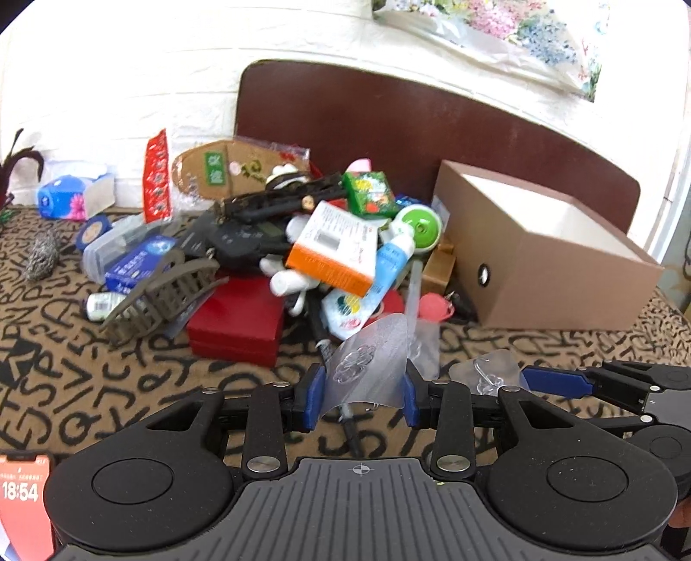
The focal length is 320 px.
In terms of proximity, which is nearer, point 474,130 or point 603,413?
point 603,413

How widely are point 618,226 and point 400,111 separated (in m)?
0.569

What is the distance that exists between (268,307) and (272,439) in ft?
0.601

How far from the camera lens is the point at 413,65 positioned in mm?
411

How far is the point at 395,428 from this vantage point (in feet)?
0.681

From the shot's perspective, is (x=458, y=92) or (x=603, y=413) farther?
(x=458, y=92)

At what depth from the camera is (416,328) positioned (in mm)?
268

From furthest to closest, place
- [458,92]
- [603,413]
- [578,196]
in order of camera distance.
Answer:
[578,196] > [458,92] > [603,413]

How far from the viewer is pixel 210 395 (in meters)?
0.088

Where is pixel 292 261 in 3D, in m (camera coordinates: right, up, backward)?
(-0.049, 0.024, -0.236)

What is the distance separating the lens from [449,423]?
0.251 ft

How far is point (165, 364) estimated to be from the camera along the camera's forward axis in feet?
0.674

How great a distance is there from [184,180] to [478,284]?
0.334 meters

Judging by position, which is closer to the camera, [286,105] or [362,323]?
[362,323]

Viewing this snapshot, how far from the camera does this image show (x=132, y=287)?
23.9cm

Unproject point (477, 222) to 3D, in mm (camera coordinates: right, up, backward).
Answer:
(138, 83, -354)

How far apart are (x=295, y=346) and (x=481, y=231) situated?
0.237 metres

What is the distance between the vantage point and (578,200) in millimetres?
499

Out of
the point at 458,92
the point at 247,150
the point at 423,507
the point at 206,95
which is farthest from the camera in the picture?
the point at 458,92

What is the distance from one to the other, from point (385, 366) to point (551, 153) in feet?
1.848

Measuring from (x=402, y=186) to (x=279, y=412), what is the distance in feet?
1.561

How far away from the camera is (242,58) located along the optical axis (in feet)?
1.224

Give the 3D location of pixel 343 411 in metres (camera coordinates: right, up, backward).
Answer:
(-0.010, -0.077, -0.200)
